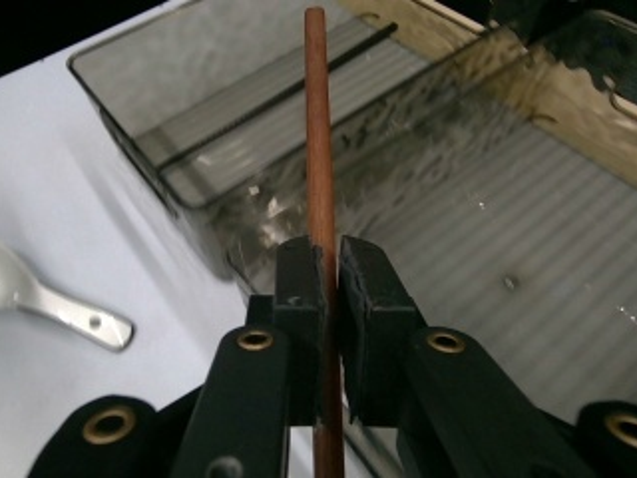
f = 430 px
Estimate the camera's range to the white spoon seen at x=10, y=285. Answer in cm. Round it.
Depth: 24 cm.
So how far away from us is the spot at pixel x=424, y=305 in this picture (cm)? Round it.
Estimated at 25 cm.
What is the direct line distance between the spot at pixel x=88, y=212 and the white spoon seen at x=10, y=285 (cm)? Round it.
My estimate is 7 cm.
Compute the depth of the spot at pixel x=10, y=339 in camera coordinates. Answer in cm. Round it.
Around 24 cm.
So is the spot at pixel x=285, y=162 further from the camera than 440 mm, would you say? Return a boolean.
false
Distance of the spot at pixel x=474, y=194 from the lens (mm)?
Its depth is about 285 mm.
